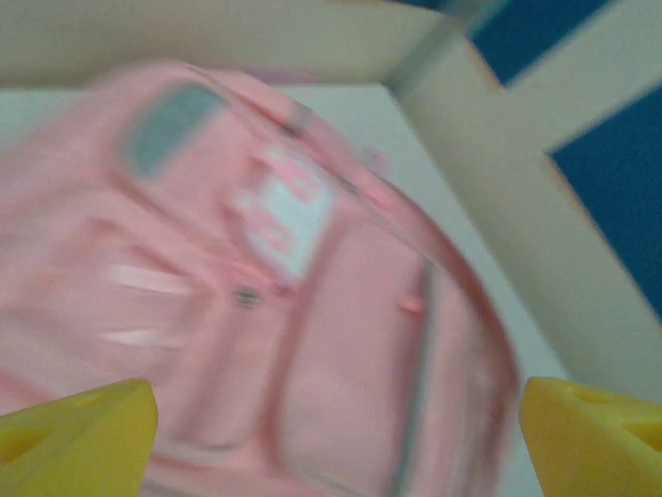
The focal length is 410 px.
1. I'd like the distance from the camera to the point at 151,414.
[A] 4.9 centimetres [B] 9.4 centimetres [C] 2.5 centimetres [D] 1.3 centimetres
B
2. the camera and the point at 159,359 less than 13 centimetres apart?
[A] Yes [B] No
B
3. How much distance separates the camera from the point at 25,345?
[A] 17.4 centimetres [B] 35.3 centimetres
A
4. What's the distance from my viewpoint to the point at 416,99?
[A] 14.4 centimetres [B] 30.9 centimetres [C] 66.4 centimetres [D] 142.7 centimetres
C
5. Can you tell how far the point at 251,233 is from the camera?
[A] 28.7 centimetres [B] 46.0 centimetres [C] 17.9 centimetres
A
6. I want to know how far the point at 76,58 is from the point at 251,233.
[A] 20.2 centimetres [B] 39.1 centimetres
A
